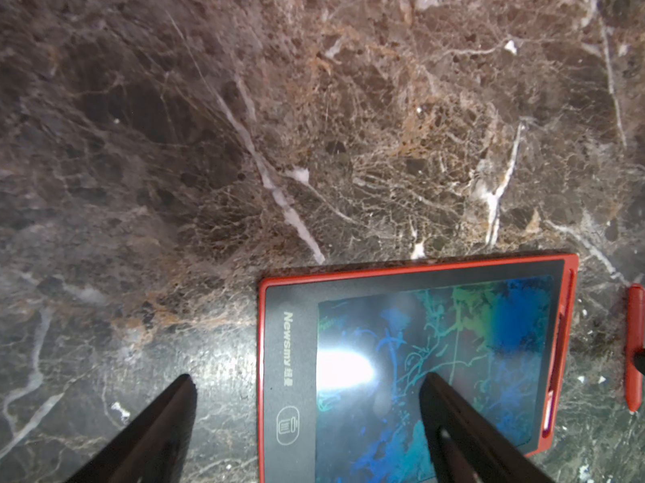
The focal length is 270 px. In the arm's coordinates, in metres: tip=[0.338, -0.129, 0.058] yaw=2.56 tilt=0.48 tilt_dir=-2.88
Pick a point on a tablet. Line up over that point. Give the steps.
Tablet: pixel (356, 333)
Spot straight below the gripper: (283, 340)
Gap right in the picture ≈ 0.039 m
Gap up in the picture ≈ -0.002 m
Picture right, in the arm's axes = (cos(yaw), sin(yaw)) = (cos(2.56), sin(2.56)) = (-0.836, 0.549)
Picture up, in the arm's axes = (-sin(yaw), cos(yaw)) = (-0.549, -0.836)
Move = gap right × picture right + gap up × picture up = 0.039 × (-0.836, 0.549) + (-0.002) × (-0.549, -0.836) = (-0.032, 0.023) m
Goal = tip + move = (0.338, -0.129) + (-0.032, 0.023) = (0.306, -0.106) m
Distance to move = √((-0.032)² + 0.023²) = 0.039 m
Lined up before the move (within 0.02 m)? 0.039 ≥ 0.02, so no
